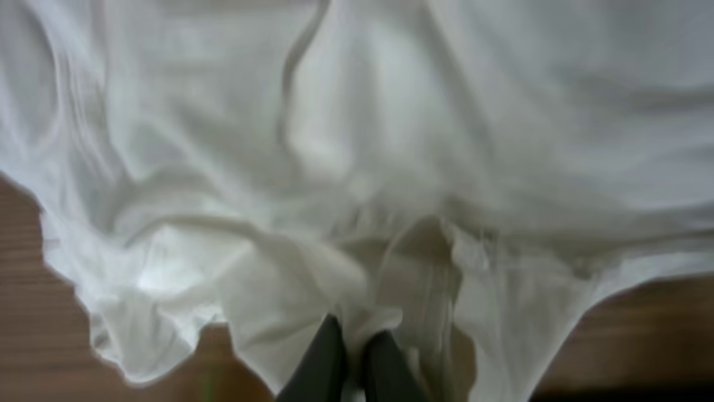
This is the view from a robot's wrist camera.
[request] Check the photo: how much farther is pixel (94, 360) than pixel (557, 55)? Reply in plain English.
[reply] Depth difference is 10.0 cm.
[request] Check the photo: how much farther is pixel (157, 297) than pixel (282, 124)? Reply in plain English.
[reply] Depth difference is 3.4 cm.
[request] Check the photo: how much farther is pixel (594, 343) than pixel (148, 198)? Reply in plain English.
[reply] Depth difference is 10.8 cm.
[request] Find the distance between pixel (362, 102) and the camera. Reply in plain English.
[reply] Its depth is about 15.2 cm.
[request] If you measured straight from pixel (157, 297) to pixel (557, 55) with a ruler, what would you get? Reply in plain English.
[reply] Somewhere around 22.0 cm.
